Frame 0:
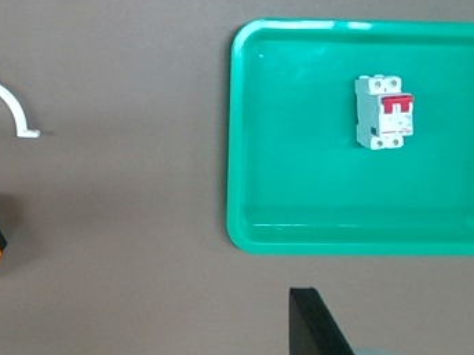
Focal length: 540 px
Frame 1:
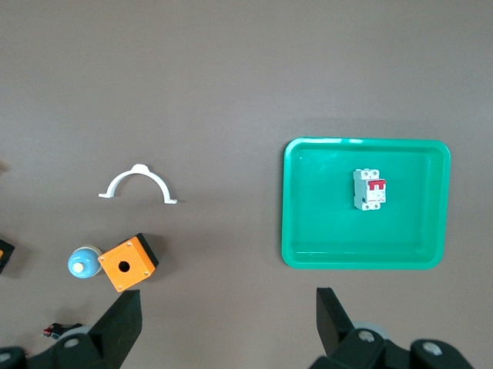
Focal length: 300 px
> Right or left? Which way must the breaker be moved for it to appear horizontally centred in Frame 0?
left
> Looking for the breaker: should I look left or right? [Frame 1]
right
